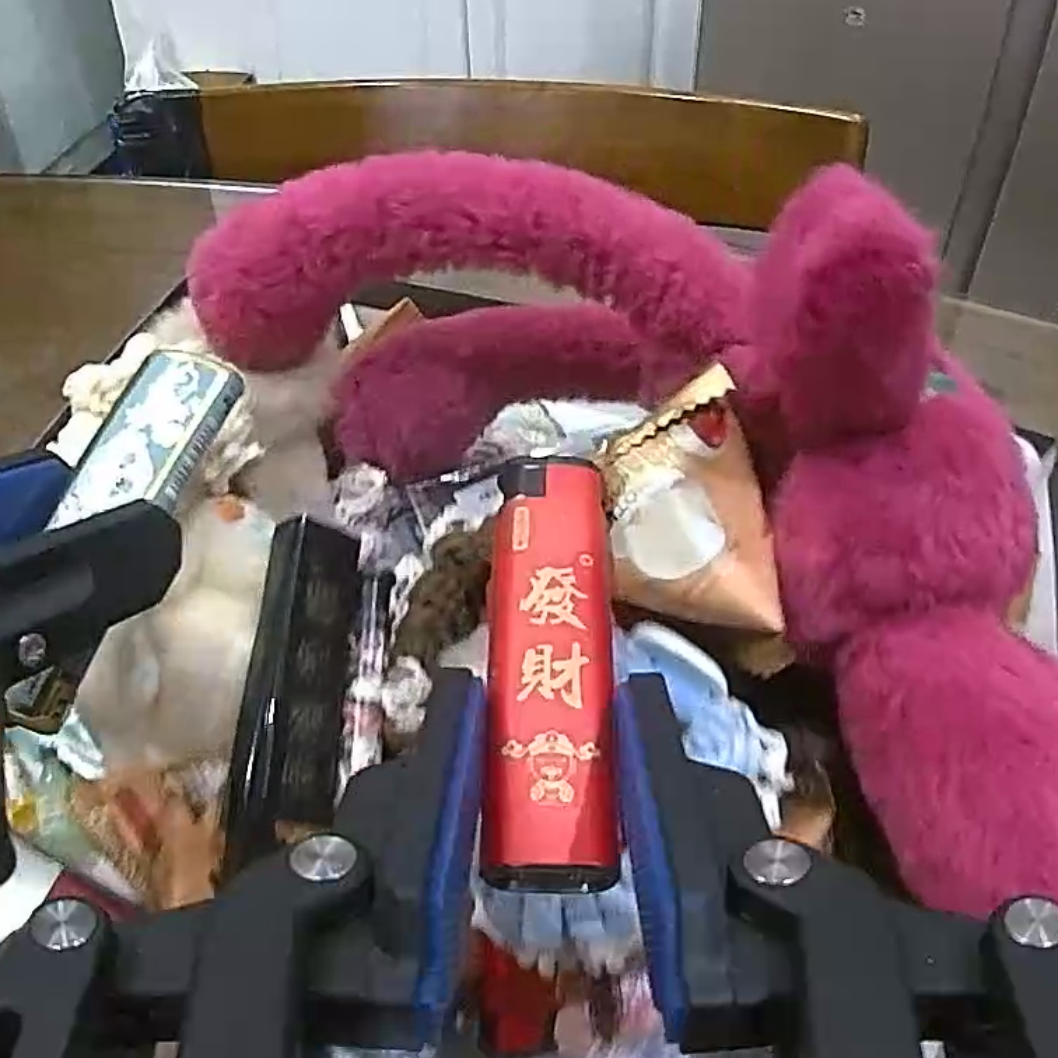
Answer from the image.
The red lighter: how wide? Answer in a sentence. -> A grasp on the red lighter requires a jaw opening of about 0.018 m.
